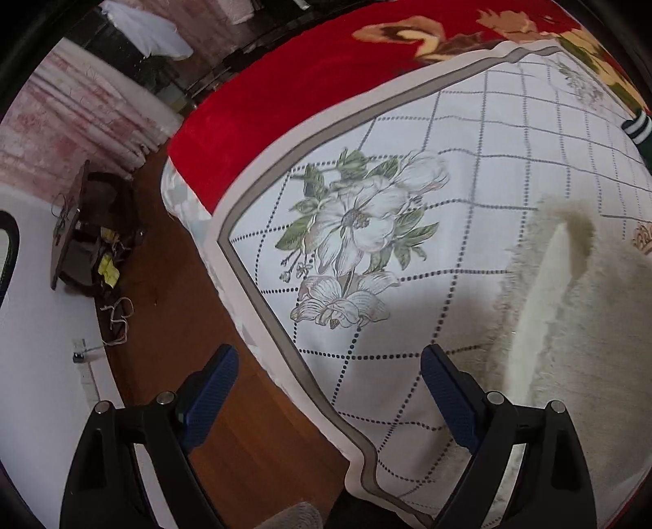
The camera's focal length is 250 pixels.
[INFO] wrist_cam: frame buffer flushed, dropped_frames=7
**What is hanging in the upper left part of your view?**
It is a pink and white patterned curtain.

**Could you estimate how far the large printed flower at (x=354, y=227) is from the camera?**
190 mm

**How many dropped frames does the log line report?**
7 frames

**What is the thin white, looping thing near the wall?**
It is a white cable.

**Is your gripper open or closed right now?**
It is open.

**Let me know the depth of the point at (x=438, y=180).**
170 mm

